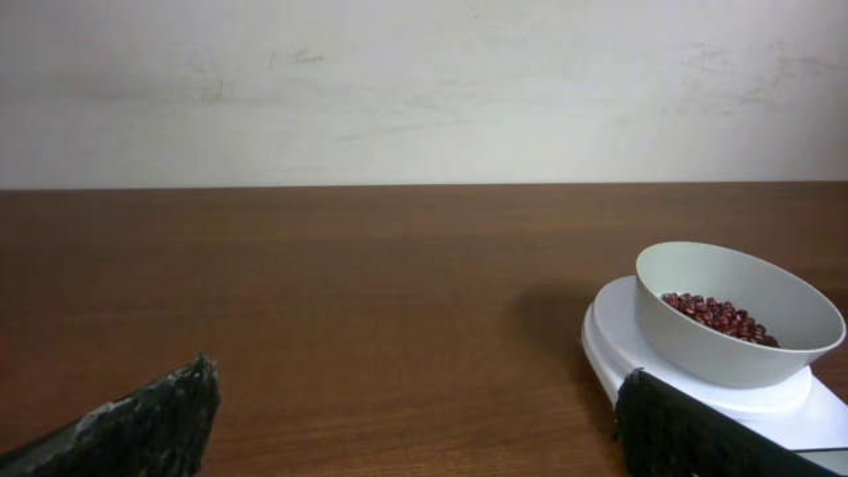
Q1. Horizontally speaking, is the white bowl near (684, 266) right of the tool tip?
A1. Yes

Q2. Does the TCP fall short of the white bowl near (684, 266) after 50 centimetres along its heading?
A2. No

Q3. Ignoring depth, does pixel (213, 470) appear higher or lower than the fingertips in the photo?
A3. Lower

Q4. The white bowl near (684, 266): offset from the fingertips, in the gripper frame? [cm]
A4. Right by 21.0 centimetres / down by 10.1 centimetres / forward by 23.0 centimetres

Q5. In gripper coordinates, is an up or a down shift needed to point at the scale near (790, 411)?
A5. Down

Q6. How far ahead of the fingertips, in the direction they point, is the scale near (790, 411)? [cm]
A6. Roughly 13.1 centimetres

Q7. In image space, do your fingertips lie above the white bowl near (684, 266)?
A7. No

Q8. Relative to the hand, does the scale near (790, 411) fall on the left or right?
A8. Right

